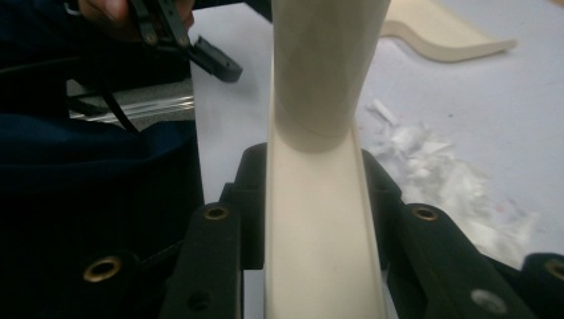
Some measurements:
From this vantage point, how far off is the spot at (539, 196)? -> About 20 cm from the camera.
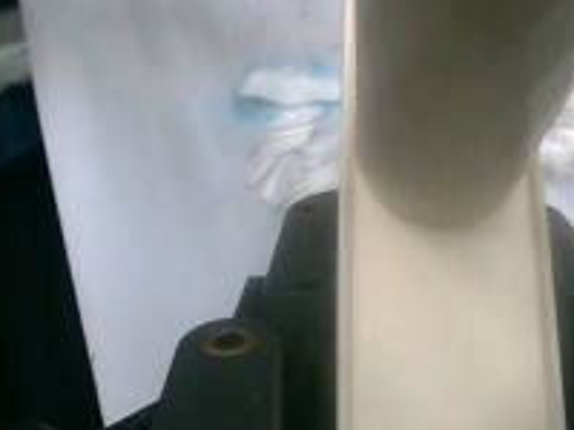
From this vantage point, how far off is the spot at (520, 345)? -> About 7 cm from the camera.
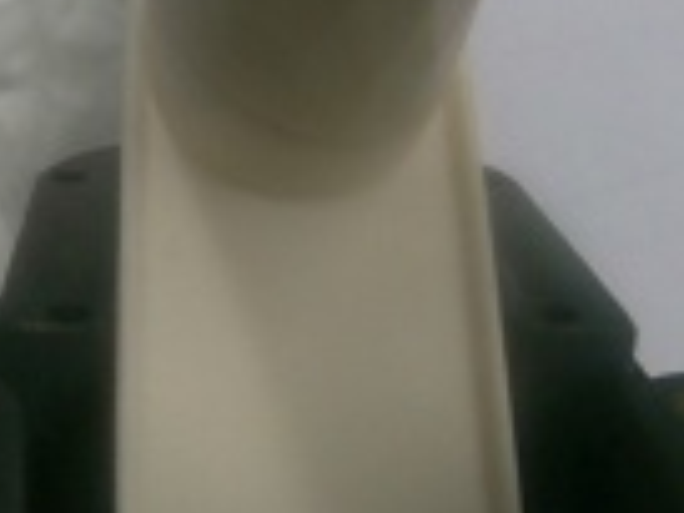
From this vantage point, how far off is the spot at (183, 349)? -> About 8 cm from the camera.
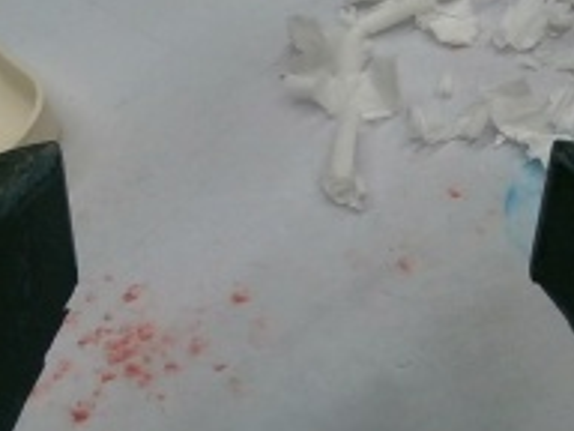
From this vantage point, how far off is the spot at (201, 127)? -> About 23 cm from the camera.
